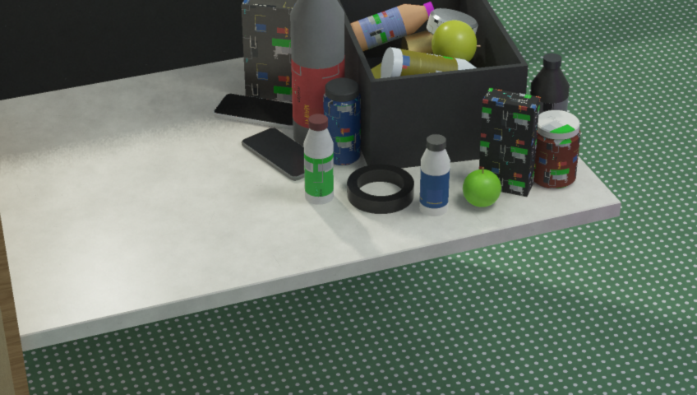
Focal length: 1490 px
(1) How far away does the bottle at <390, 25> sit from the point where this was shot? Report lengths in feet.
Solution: 8.6 feet
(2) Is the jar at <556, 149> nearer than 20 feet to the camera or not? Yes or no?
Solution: Yes
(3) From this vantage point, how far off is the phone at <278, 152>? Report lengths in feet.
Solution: 8.2 feet
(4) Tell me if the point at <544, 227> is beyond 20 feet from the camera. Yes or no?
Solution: No
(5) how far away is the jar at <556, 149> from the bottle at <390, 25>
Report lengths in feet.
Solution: 1.4 feet
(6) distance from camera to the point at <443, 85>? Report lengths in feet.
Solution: 7.9 feet
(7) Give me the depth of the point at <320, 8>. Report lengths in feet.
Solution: 7.8 feet
